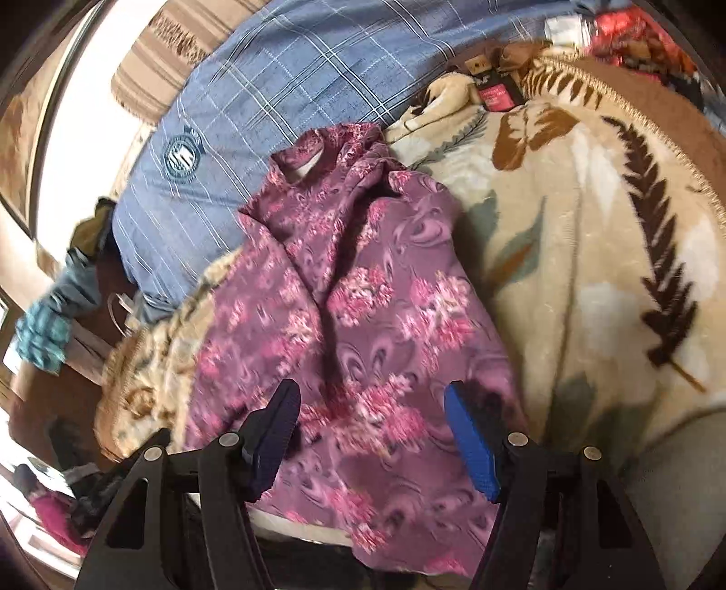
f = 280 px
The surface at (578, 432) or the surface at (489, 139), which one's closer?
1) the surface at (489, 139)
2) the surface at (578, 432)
2
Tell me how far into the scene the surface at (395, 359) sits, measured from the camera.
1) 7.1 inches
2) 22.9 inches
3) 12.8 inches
1
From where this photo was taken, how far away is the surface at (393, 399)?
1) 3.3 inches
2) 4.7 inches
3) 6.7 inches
3
